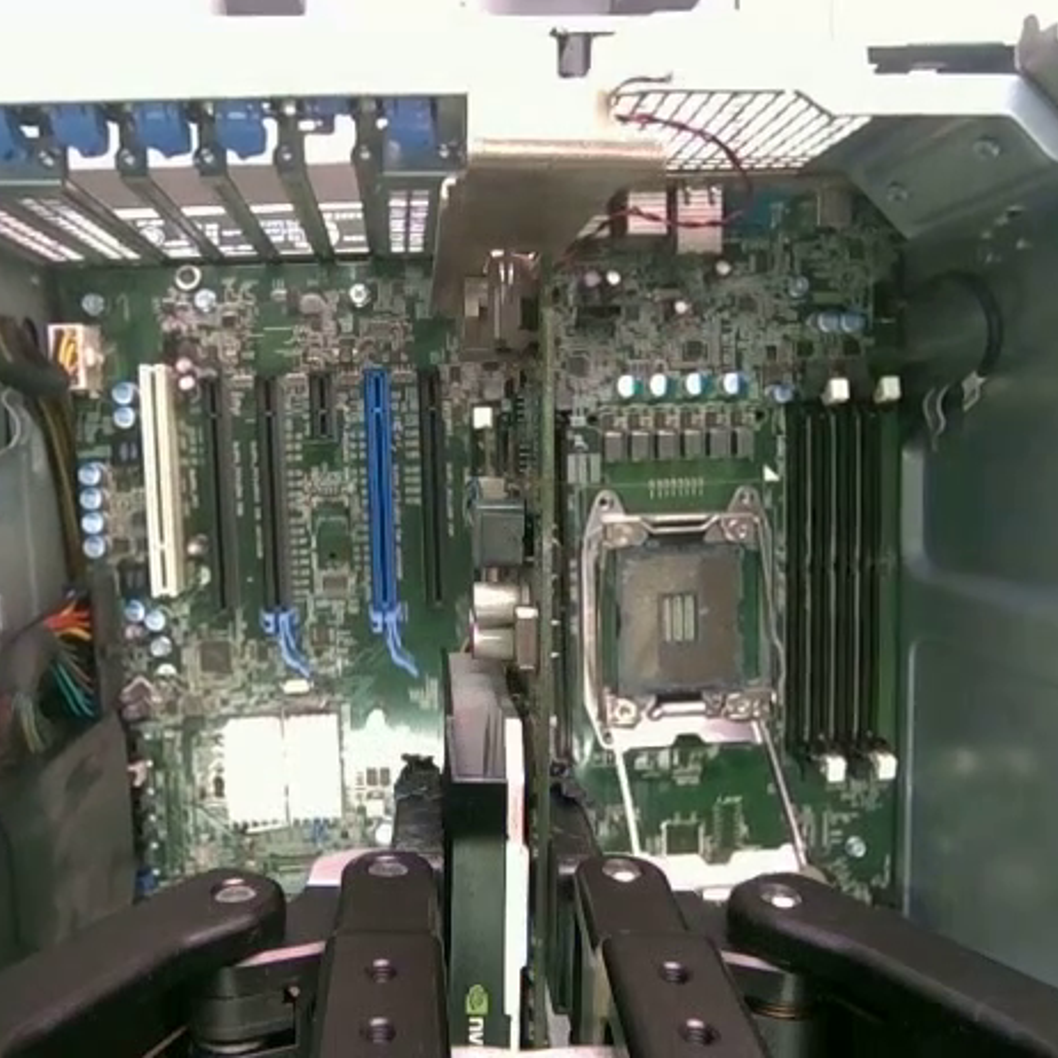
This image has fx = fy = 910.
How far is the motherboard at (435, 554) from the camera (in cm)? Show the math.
True size: about 31.0 cm
Endpoints: (96, 562), (888, 544)
Size in pixels = sqrt((888 - 96)^2 + (562 - 544)^2) = 792 px
Depth = focal length * true size / size in pixels = 910 * 31.0 / 792 = 35.6 cm
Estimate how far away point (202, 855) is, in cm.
35.8
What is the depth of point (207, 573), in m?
0.348
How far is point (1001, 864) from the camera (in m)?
0.304
